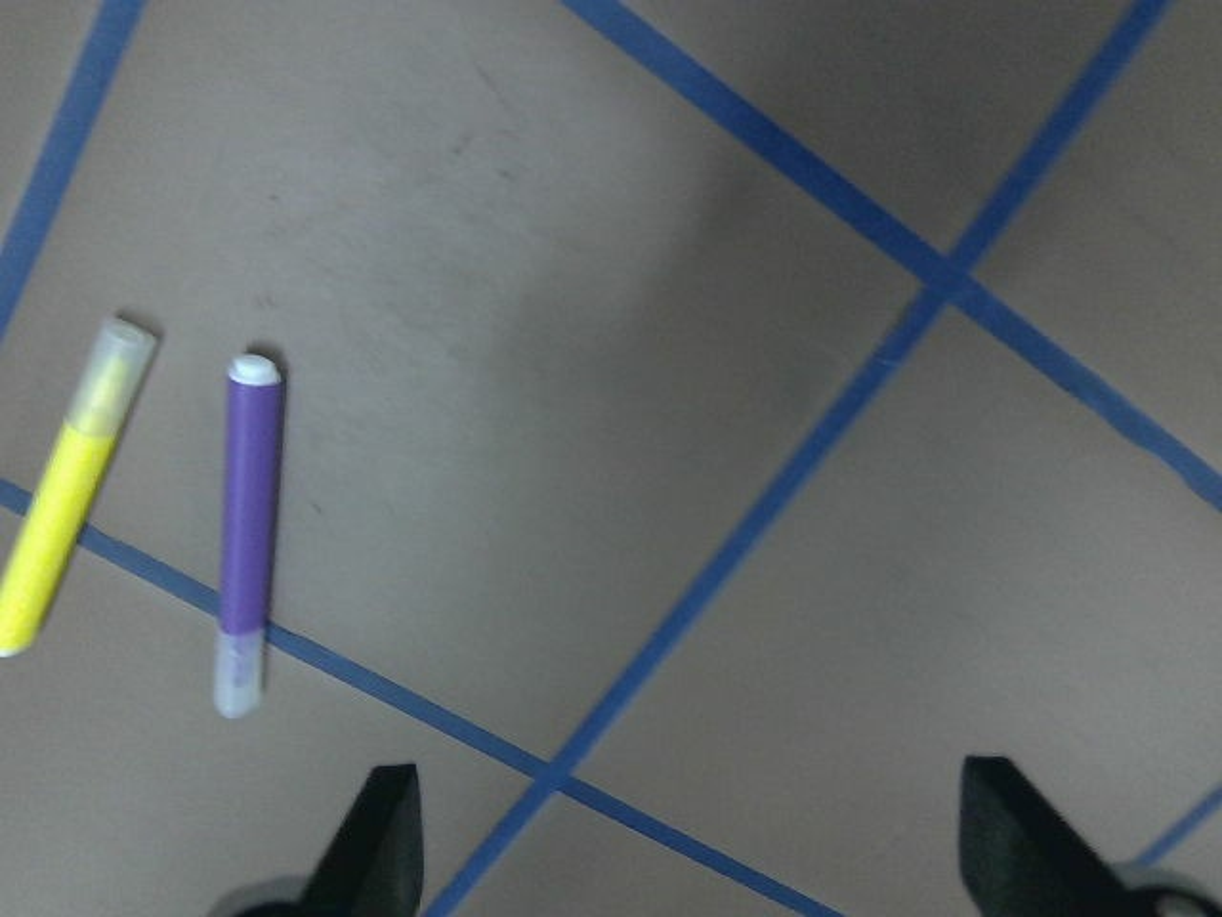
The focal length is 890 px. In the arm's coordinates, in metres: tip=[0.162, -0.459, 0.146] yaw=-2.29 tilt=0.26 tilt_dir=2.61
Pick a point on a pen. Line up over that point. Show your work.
Pen: at (121, 354)
Going straight down, the gripper lands at: (630, 468)
Gap right in the image: about -0.155 m
Gap up in the image: about 0.049 m
Image right, in the arm's axes = (cos(yaw), sin(yaw)) = (cos(-2.29), sin(-2.29)) = (-0.659, -0.752)
Image up, in the arm's axes = (-sin(yaw), cos(yaw)) = (0.752, -0.659)
Move = gap right * image right + gap up * image up = -0.155 * (-0.659, -0.752) + 0.049 * (0.752, -0.659) = (0.139, 0.084) m
New position = tip + move = (0.162, -0.459) + (0.139, 0.084) = (0.301, -0.375) m
Length of the move = sqrt(0.139^2 + 0.084^2) = 0.162 m
Lined up already (within 0.02 m)? 0.162 >= 0.02, so no
